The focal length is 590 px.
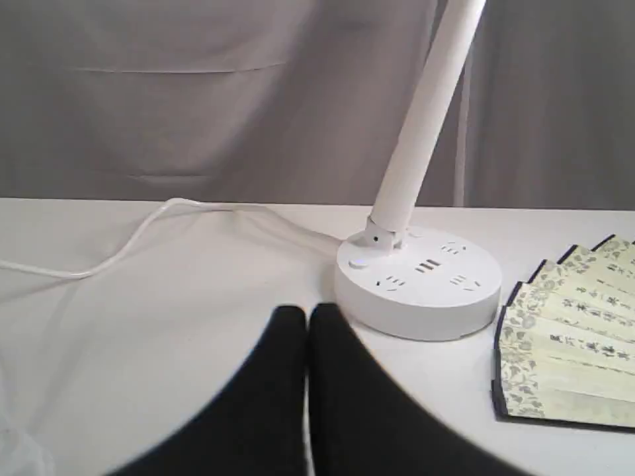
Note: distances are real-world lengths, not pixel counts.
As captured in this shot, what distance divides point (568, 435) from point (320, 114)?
1.134 m

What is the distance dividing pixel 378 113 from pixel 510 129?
316 mm

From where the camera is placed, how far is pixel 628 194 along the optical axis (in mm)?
1504

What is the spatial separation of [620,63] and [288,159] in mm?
800

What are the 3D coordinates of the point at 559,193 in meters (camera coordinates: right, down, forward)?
(0.601, -0.112, 1.505)

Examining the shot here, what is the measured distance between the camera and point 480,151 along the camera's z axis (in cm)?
145.5

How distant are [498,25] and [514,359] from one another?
1085mm

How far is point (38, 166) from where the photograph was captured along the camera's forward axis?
148.1 cm

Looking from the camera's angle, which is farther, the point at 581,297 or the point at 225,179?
the point at 225,179

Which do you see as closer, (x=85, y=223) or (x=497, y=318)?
(x=497, y=318)

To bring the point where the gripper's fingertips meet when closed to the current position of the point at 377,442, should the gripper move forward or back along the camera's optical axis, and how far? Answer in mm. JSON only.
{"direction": "back", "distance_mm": 53}

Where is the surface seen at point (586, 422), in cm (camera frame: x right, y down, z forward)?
(17.5, 11.9, 40.5)

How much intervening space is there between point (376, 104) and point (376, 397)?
4.577 ft

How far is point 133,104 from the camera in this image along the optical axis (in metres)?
1.430

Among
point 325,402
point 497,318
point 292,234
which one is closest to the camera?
point 325,402

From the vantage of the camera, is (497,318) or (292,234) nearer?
(497,318)

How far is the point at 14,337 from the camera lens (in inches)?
18.01

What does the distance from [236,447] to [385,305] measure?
1.364ft

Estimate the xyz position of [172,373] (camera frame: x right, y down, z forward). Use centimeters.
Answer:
(-10.3, 9.7, 42.9)

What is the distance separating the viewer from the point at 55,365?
432mm

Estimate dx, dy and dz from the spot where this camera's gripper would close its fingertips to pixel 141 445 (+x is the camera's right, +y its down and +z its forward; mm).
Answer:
(-106, 104, 248)

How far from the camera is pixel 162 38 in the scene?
1370 millimetres

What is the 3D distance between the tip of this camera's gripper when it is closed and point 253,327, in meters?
0.367

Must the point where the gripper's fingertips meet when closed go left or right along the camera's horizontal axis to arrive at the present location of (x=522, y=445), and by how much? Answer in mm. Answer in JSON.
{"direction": "right", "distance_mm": 130}

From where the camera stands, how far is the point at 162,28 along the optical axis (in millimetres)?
1362

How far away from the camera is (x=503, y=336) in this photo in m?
0.480

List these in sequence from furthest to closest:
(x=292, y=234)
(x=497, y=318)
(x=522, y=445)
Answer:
(x=292, y=234) > (x=497, y=318) > (x=522, y=445)
